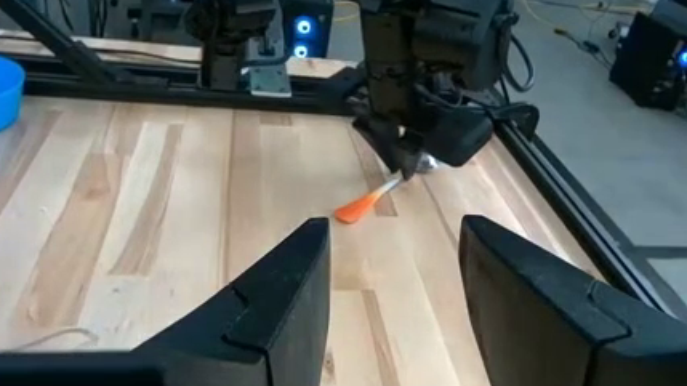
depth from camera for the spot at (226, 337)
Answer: Approx. 2.4 in
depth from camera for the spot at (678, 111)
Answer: Approx. 128.7 in
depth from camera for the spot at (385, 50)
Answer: Approx. 17.8 in
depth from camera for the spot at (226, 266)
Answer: Approx. 17.1 in
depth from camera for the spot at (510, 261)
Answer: Approx. 3.3 in
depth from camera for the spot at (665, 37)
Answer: Approx. 120.3 in
